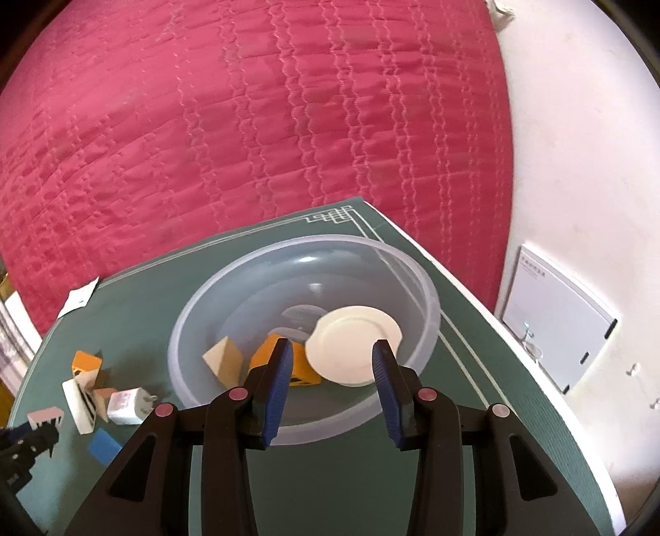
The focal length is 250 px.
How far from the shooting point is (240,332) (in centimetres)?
22.6

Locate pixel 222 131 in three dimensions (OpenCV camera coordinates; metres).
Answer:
(-0.198, -0.272, 0.379)

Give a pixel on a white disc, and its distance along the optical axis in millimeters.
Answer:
(354, 351), 164 millimeters

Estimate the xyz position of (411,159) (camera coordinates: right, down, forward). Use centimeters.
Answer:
(17.2, -25.4, 48.0)

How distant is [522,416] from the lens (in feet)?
0.365

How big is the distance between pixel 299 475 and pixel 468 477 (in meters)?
0.100

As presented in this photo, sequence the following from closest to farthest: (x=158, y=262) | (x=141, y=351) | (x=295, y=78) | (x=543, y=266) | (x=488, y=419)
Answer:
1. (x=488, y=419)
2. (x=141, y=351)
3. (x=295, y=78)
4. (x=158, y=262)
5. (x=543, y=266)

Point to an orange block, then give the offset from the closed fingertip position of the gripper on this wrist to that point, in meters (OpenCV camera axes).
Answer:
(260, 353), offset (-0.051, 0.017, 0.044)

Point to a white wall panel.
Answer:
[556, 322]

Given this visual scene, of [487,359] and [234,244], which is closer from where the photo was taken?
[487,359]

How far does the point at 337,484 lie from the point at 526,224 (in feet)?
2.632

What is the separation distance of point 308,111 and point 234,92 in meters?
0.146

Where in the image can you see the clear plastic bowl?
[429, 297]

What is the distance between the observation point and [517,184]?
55.8cm

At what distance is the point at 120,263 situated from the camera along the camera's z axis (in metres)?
0.435

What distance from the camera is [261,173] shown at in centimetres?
44.1

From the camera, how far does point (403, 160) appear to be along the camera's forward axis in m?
0.478

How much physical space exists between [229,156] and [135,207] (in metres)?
0.231

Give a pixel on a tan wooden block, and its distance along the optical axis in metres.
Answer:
[225,358], 0.167 metres

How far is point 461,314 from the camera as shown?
0.649 feet

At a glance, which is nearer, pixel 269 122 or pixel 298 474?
pixel 298 474

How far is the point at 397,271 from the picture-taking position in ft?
0.743
